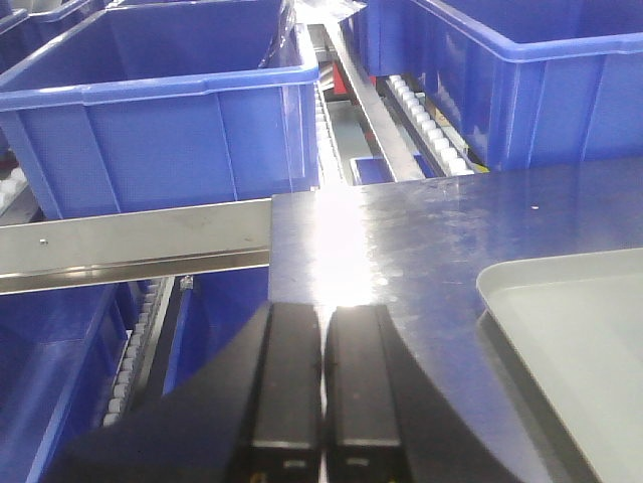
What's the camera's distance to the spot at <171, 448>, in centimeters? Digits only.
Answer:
6.6
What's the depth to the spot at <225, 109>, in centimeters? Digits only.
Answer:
52.0
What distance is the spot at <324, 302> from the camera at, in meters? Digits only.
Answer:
0.376
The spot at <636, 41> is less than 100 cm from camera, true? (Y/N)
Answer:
Y
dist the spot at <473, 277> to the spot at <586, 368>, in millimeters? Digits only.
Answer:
112
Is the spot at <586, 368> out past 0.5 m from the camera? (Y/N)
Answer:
N
